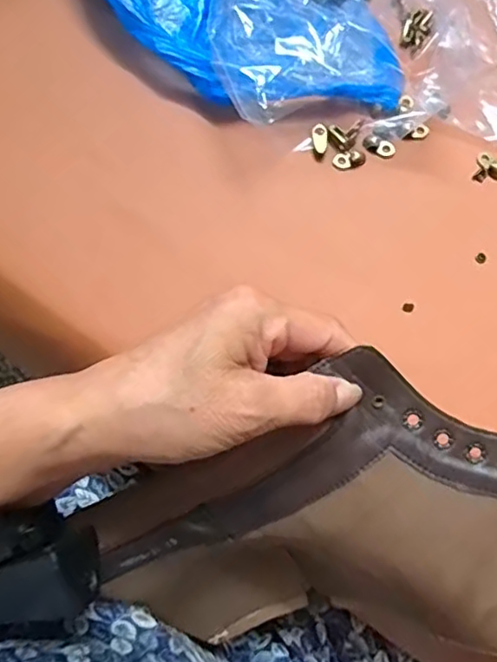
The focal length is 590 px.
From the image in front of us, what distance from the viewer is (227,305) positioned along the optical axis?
0.239 m

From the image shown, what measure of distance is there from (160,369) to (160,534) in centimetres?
11.8

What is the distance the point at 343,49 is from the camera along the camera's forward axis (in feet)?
1.110

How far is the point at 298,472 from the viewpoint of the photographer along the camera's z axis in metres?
0.282

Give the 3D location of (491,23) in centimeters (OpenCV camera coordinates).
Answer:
(15.3, -19.4, 34.6)

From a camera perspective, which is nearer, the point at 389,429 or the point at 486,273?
the point at 389,429

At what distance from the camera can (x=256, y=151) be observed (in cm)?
32.8

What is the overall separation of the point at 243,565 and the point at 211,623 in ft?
0.197

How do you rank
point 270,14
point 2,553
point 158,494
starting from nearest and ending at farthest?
point 2,553 → point 158,494 → point 270,14

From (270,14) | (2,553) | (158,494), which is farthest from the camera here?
(270,14)

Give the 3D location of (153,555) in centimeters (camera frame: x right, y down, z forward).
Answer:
(-4.7, 11.1, 31.8)

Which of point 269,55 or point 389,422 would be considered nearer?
point 389,422

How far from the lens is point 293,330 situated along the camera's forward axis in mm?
244

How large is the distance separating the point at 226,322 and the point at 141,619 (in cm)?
19.0

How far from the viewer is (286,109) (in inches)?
12.65

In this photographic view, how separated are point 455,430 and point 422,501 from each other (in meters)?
0.035

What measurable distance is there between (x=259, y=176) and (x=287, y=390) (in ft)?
0.473

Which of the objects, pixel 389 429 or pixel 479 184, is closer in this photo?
pixel 389 429

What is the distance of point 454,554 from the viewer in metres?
0.270

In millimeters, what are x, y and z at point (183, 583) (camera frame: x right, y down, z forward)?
(-34, 135, 342)

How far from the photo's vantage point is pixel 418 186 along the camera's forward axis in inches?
12.69

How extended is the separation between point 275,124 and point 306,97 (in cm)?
2.3

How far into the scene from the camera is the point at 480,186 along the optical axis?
32.1 cm
